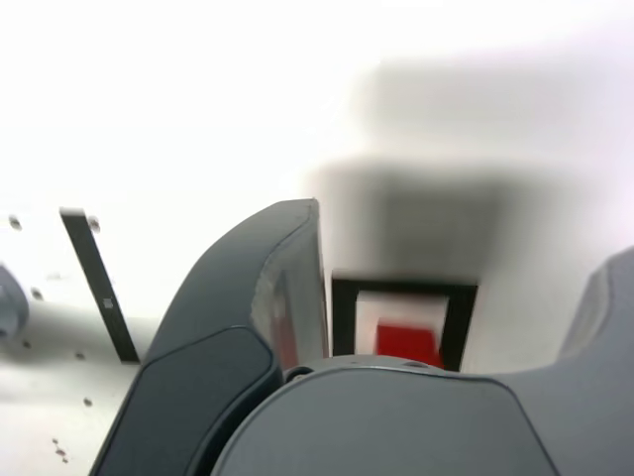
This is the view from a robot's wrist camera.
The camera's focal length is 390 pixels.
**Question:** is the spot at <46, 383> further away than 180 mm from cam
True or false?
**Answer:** True

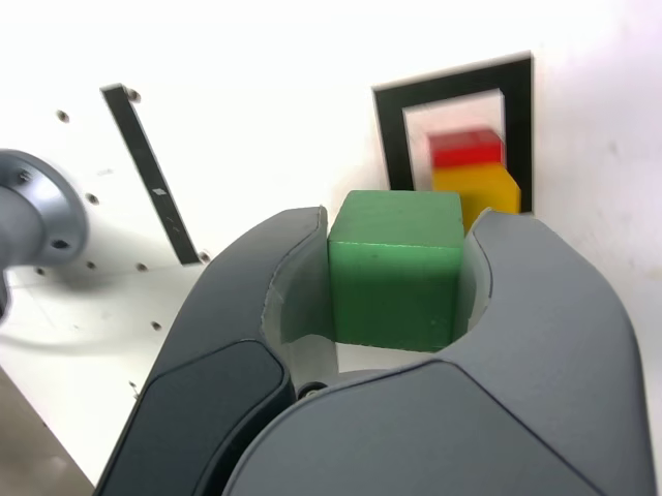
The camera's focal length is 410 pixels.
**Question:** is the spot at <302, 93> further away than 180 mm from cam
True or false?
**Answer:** True

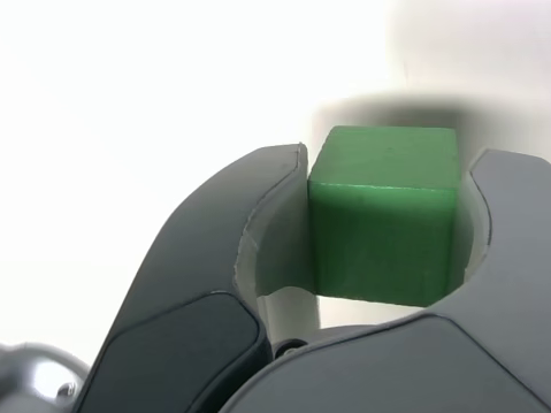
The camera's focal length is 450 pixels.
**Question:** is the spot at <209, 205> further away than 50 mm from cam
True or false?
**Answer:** True

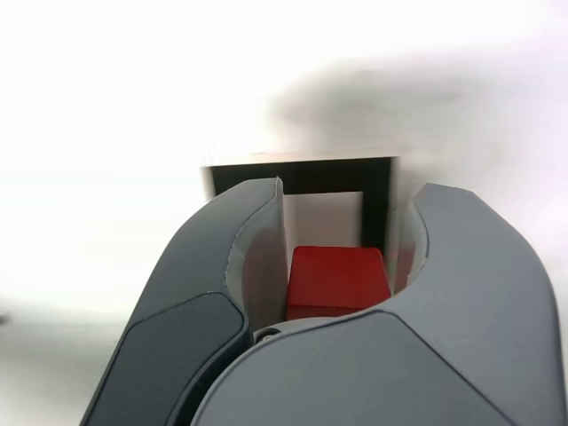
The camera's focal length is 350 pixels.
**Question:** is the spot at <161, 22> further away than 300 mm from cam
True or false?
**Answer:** False

